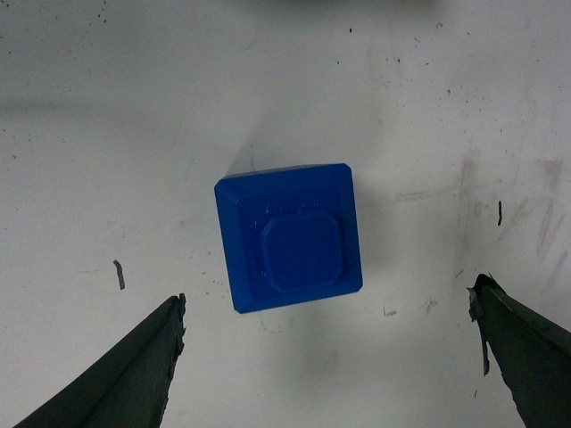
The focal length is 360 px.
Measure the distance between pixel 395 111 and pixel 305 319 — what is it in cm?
12.4

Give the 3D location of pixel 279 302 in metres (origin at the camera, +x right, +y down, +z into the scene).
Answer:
(-0.002, 0.027, 0.115)

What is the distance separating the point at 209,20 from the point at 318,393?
0.209 meters

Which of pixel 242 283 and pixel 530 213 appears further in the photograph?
pixel 530 213

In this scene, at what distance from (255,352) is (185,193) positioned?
0.313ft

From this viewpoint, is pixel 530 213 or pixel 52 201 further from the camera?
pixel 530 213

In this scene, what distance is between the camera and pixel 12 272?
17.1 centimetres

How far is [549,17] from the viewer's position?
196mm

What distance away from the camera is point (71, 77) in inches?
6.40

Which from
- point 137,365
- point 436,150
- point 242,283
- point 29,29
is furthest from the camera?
point 436,150

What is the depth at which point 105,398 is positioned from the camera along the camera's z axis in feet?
0.214

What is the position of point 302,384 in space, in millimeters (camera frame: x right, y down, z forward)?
(10, 96, 204)

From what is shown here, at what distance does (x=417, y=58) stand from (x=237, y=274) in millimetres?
153

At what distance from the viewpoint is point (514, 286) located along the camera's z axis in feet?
0.711

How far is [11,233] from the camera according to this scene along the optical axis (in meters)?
0.168

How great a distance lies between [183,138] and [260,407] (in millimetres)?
154

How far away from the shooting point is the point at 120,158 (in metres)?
0.171

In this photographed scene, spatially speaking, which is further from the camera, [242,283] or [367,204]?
[367,204]

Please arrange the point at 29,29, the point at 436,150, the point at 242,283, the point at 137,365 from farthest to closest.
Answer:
1. the point at 436,150
2. the point at 29,29
3. the point at 242,283
4. the point at 137,365

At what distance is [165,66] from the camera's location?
0.554 feet

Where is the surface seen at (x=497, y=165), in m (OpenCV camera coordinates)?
(0.122, -0.031, 0.204)

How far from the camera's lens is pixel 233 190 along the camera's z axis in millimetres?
113

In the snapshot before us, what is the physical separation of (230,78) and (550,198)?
0.653 ft
